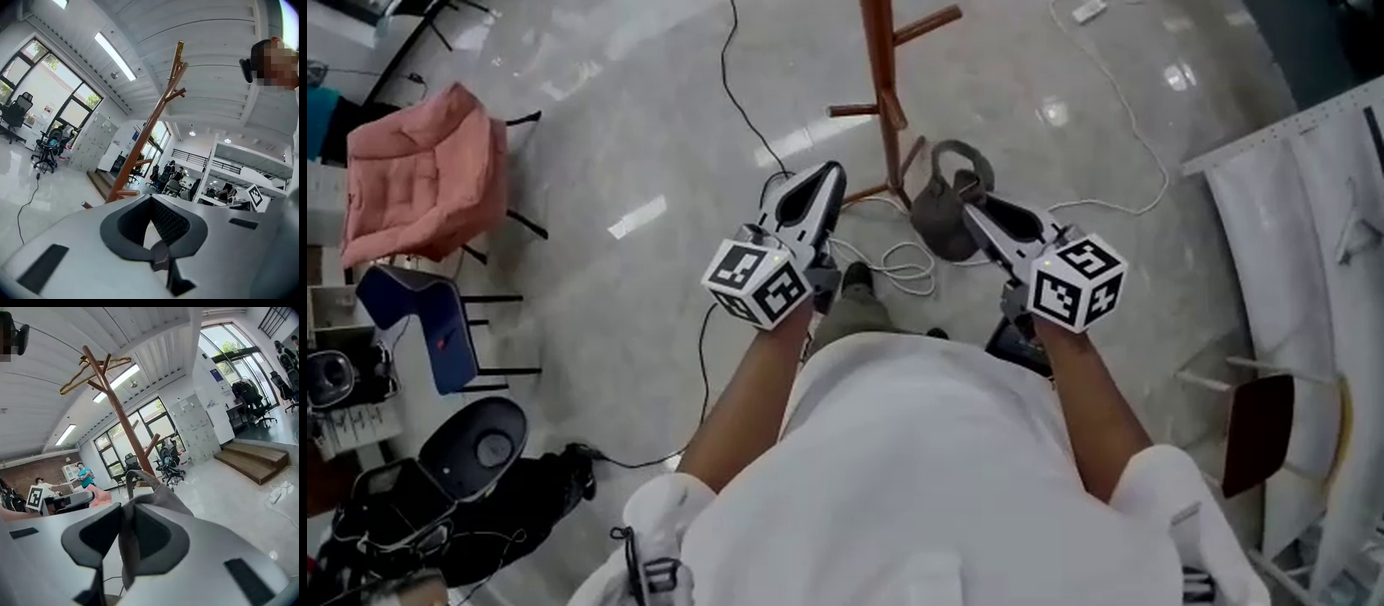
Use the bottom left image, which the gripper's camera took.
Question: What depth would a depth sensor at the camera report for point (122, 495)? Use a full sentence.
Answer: Along the camera's viewing axis, point (122, 495) is 301 centimeters out.

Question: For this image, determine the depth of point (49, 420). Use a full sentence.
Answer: As far as I can tell, point (49, 420) is 165 centimeters from the camera.

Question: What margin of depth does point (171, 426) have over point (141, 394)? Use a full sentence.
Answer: The front-to-back separation from point (141, 394) back to point (171, 426) is 48 centimeters.

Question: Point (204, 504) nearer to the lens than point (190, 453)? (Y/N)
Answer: Y

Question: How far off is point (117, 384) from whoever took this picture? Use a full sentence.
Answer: As far as I can tell, point (117, 384) is 169 centimeters from the camera.

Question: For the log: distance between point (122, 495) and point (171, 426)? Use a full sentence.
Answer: The direct distance between point (122, 495) and point (171, 426) works out to 302 centimeters.

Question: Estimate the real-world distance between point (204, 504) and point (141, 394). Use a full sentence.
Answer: Point (141, 394) lies at a distance from point (204, 504) of about 361 centimeters.

